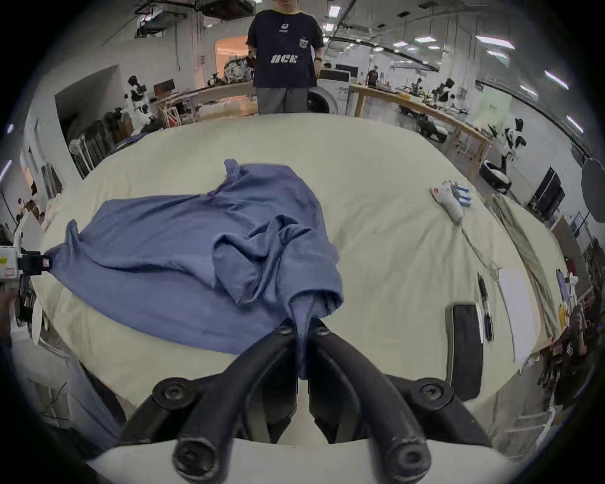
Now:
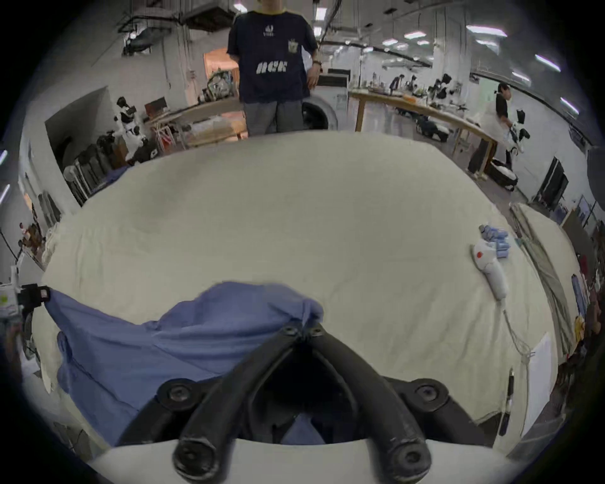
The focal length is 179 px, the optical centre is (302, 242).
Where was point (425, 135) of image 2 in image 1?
[424, 134]
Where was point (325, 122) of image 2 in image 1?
[327, 110]
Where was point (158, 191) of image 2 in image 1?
[186, 144]
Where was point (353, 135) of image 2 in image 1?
[347, 118]
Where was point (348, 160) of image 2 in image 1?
[341, 132]
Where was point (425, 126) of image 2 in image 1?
[424, 125]
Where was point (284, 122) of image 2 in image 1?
[290, 107]
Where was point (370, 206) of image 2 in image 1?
[352, 155]
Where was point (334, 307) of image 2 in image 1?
[323, 194]
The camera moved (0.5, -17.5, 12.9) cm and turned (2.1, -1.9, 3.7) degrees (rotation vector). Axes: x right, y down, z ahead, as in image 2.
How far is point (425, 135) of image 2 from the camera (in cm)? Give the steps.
Match in image 1: (424, 134)
Lens distortion: too large to triangulate
Depth ≈ 270.1 cm
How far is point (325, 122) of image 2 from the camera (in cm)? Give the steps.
Match in image 1: (327, 110)
Lens distortion: too large to triangulate
Depth ≈ 106.5 cm
